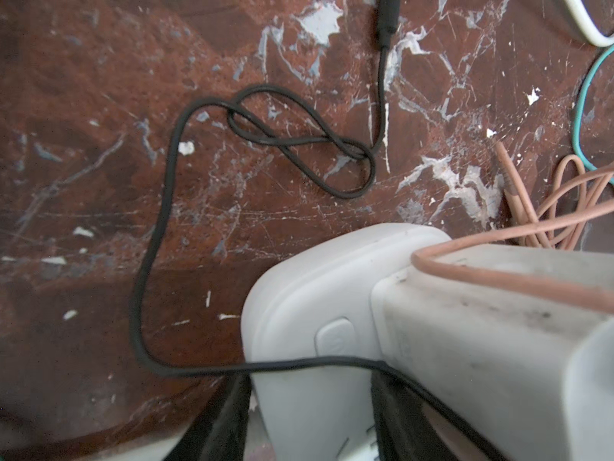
Operator: What's the camera depth reading for the surface at x=373, y=199?
Robot: 129 millimeters.
Operator: how far is the surface at x=576, y=76 from the surface at x=106, y=262 in real life
Robot: 312 millimeters.
Operator: I'd like the distance from the camera to the surface at x=106, y=262.
Robot: 90 millimeters.
Operator: For this photo, is the surface at x=418, y=199 or the surface at x=49, y=341 closer to the camera?
Robot: The surface at x=49, y=341.
Operator: Give me the direct distance from the surface at x=373, y=199 to the surface at x=418, y=199.
Robot: 29 millimeters.
